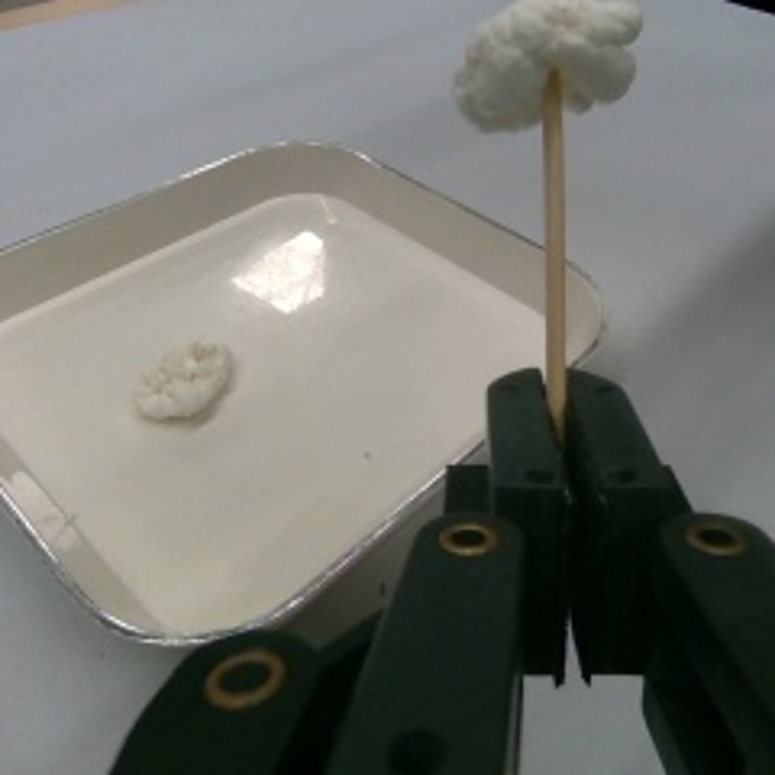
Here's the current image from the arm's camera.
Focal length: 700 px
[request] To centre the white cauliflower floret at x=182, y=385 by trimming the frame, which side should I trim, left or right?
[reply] Right
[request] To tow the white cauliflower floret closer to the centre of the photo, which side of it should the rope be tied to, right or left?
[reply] Right
